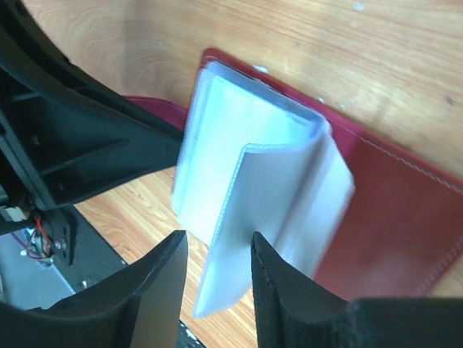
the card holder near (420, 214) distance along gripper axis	0.7 cm
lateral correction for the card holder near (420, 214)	right
